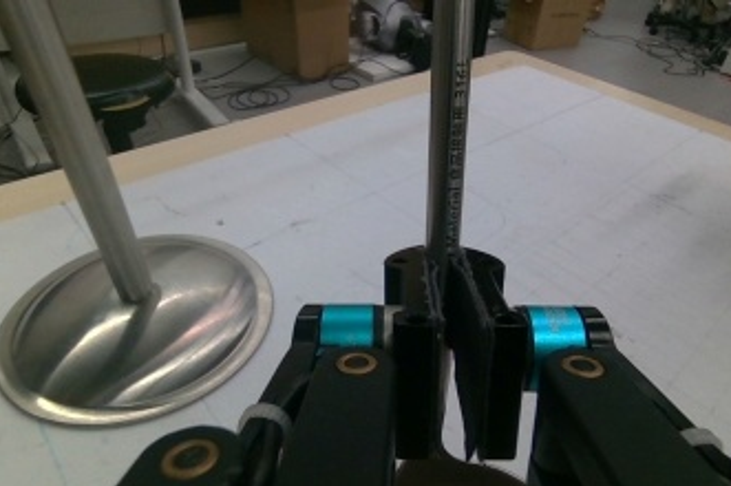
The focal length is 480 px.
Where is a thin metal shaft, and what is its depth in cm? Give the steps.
Pixel: (43, 67)
Edge pixels: (57, 155), (97, 137)
Apparent size = √((97 − 57)² + (155 − 137)²) = 44 px
Physical size ≈ 1.8 cm
Depth = focal length × physical size / apparent size = 480 × 1.8 / 44 = 19.6 cm
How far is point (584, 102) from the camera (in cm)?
60.2
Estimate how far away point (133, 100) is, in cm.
100.5
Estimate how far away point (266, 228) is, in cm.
35.4
